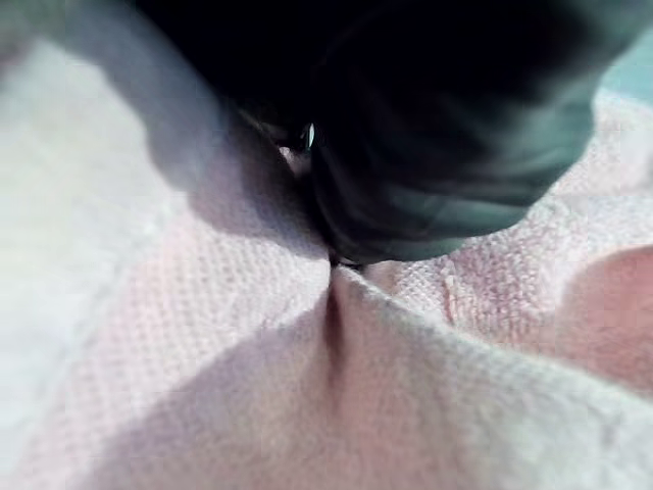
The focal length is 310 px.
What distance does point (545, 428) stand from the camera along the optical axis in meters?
0.07

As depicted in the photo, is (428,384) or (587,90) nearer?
(587,90)

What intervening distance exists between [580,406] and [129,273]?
11.3cm

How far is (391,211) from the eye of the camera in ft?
0.24

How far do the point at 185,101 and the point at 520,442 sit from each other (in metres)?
0.11

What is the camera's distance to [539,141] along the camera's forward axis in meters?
0.06

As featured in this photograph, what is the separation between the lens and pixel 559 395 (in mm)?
73

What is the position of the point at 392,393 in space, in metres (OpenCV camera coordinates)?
(0.014, 0.034, 0.077)

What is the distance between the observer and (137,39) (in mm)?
69

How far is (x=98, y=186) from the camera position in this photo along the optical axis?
0.07 metres

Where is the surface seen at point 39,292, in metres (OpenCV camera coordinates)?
(-0.063, 0.008, 0.064)

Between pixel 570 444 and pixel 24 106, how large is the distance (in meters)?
0.14

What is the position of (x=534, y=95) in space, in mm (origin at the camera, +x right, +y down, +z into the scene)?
(32, -26, 50)

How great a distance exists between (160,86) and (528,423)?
0.12 metres

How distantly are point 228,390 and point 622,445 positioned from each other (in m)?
0.09

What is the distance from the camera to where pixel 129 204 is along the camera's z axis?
2.92 inches

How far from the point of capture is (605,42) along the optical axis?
0.04 meters

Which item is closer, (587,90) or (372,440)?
(587,90)

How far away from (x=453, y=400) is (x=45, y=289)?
0.09 m

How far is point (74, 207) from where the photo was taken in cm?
6.8
